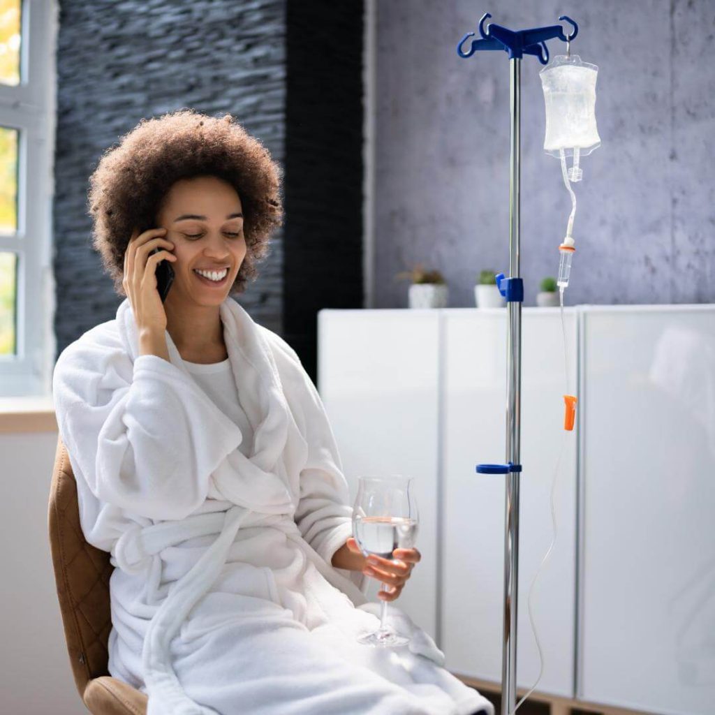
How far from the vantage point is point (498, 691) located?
3340 millimetres

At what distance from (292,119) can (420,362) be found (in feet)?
3.36

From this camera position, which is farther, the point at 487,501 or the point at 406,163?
the point at 406,163

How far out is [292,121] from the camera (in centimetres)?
368

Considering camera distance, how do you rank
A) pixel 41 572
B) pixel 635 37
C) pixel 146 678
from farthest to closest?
1. pixel 635 37
2. pixel 41 572
3. pixel 146 678

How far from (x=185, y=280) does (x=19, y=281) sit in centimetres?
260

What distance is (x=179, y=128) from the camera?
198cm

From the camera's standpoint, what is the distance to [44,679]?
286 centimetres

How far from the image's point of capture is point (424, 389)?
3.37 meters

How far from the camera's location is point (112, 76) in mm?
4152

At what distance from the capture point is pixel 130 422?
1.73m

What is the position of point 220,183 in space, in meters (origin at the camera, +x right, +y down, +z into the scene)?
(-0.27, -0.34, 1.99)

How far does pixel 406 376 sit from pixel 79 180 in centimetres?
175

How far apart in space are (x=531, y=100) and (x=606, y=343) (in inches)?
42.5

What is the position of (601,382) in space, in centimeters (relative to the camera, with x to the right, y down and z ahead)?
(72, 8, 304)

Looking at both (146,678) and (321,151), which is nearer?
(146,678)

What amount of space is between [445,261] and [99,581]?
2.27m

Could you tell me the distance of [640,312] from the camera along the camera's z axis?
9.76 ft

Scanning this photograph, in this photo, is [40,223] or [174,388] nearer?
[174,388]

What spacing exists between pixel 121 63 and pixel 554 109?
2.69 meters

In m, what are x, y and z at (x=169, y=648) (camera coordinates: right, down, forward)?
(-0.31, 0.48, 1.70)

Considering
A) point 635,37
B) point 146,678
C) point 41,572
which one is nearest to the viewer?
point 146,678

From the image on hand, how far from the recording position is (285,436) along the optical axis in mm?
1920
